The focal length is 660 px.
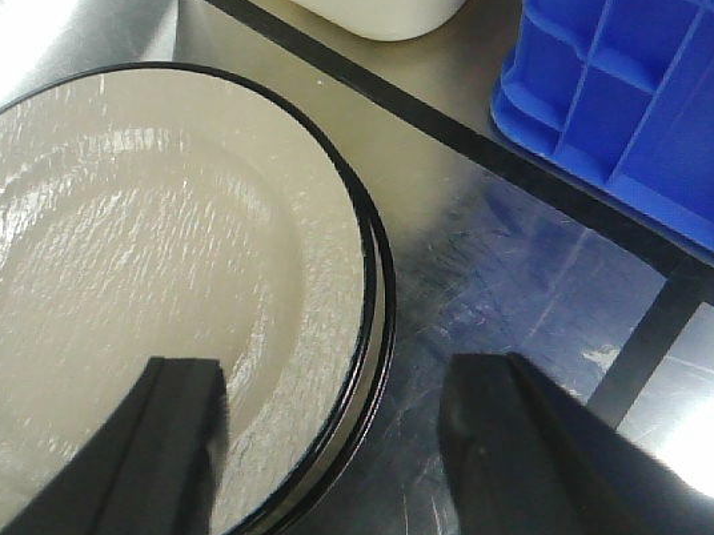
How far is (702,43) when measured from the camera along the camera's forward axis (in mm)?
244

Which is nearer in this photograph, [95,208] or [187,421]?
[187,421]

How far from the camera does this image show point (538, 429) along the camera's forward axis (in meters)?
0.091

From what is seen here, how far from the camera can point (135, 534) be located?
2.80 inches

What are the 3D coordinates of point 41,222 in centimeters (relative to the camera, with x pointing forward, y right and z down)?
(31.3, -15.2, -2.2)

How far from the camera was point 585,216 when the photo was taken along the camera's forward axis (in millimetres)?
352

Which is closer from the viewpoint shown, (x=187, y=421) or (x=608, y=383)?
(x=187, y=421)

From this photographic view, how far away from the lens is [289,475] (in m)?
0.254

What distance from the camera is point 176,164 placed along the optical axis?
0.315 meters

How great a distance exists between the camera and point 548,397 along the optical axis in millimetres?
97

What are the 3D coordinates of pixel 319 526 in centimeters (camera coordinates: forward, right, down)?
(30.5, -1.7, 11.6)

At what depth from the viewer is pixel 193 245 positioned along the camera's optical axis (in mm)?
306

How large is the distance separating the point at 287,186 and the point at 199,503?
0.717ft

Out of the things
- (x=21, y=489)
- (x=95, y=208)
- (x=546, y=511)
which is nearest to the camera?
(x=546, y=511)

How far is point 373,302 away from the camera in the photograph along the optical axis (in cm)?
26.6

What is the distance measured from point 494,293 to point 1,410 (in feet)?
0.762

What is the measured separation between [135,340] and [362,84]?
199mm

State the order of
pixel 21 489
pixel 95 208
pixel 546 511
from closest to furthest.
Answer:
pixel 546 511 < pixel 21 489 < pixel 95 208

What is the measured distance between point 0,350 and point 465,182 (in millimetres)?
243

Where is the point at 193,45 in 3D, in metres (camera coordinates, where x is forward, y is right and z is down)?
(0.409, -0.103, -0.141)

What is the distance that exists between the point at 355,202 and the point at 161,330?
103 mm

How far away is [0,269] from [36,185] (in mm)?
44

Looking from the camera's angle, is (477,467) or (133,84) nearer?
(477,467)
